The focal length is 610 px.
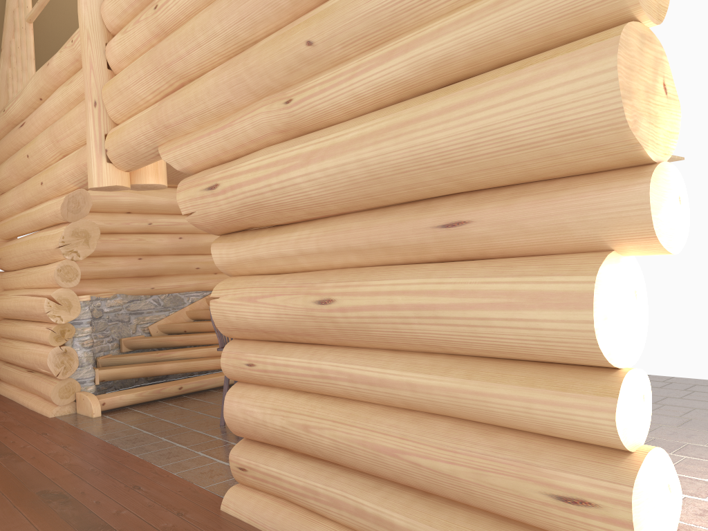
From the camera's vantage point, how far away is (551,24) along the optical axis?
2.42 metres

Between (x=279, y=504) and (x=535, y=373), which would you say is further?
(x=279, y=504)

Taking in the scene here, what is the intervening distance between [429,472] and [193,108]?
3166mm

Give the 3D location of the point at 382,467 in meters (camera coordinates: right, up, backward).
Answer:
(0.14, -1.03, -3.13)

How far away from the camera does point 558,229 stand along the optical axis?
246cm

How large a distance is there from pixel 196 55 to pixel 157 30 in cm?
90

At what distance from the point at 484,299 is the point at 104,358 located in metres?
7.68

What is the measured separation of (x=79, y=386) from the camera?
7947 millimetres

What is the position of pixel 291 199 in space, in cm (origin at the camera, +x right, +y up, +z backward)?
(-37, 39, -365)

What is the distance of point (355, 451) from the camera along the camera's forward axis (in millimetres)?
3249

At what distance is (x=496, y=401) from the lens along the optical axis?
2599mm

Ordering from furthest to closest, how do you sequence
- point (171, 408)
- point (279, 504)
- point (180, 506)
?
1. point (171, 408)
2. point (180, 506)
3. point (279, 504)

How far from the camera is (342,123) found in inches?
134

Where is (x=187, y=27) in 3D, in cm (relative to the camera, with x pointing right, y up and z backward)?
(-126, 179, -461)

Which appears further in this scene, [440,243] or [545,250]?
[440,243]

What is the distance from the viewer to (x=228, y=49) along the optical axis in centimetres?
436

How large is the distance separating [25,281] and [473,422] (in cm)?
811

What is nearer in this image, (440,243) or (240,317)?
(440,243)

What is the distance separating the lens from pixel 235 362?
167 inches

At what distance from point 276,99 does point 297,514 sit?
257cm

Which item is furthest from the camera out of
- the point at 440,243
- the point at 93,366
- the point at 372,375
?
the point at 93,366

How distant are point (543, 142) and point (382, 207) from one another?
114 centimetres

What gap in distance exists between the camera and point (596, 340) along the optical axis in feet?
7.35
